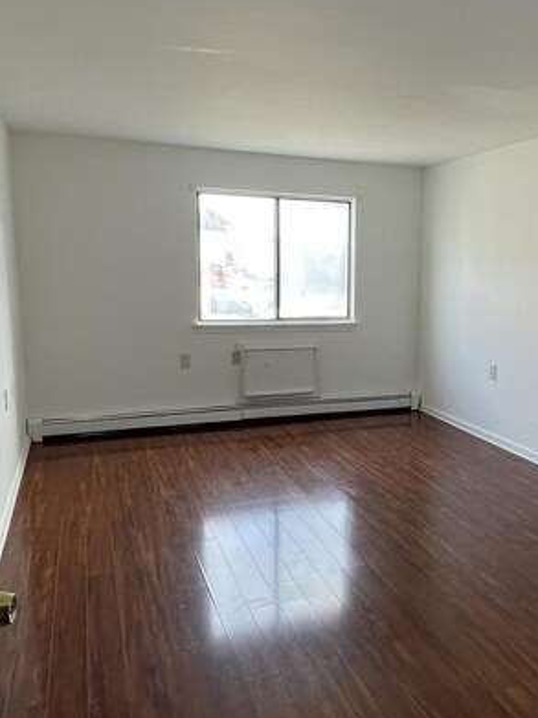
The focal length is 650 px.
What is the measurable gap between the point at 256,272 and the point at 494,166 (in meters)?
2.20

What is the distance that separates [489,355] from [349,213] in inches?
73.3

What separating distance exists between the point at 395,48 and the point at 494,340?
111 inches

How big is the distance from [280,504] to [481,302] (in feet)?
7.95

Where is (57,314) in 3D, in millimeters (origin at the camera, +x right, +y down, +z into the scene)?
(-1568, -348, 5348)

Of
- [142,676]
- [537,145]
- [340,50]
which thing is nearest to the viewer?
[142,676]

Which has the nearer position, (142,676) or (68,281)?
(142,676)

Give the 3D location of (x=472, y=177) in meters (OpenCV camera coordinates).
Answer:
(1.69, -1.49, 5.14)

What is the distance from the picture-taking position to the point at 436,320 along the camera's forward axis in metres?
5.83

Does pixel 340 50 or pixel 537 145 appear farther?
pixel 537 145

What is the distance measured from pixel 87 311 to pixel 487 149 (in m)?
3.37

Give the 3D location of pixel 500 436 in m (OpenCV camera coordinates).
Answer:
(1.84, 0.60, 4.93)

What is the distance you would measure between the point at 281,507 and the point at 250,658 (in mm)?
1475

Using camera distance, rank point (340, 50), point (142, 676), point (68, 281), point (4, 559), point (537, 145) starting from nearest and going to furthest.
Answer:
point (142, 676), point (340, 50), point (4, 559), point (537, 145), point (68, 281)

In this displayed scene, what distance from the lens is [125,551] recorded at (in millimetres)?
3346

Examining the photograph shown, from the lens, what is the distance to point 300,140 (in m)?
4.84

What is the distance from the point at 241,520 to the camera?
3677 millimetres

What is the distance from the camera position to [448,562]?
9.97ft

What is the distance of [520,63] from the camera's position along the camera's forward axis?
277cm

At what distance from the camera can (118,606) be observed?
2.83m

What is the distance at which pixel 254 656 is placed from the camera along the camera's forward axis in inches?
94.7

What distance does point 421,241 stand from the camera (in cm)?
600

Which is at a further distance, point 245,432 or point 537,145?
point 245,432
